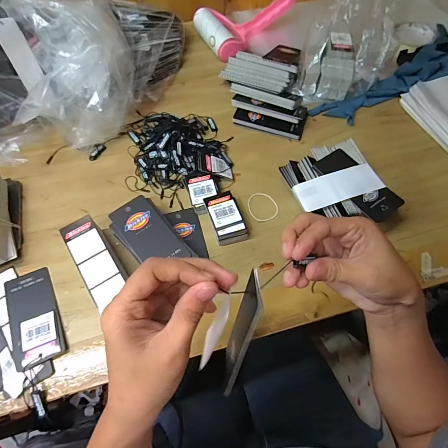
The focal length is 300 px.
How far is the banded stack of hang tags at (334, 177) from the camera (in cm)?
39.3
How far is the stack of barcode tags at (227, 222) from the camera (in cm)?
38.6
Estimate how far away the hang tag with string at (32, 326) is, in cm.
32.7
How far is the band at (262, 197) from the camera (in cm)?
40.8
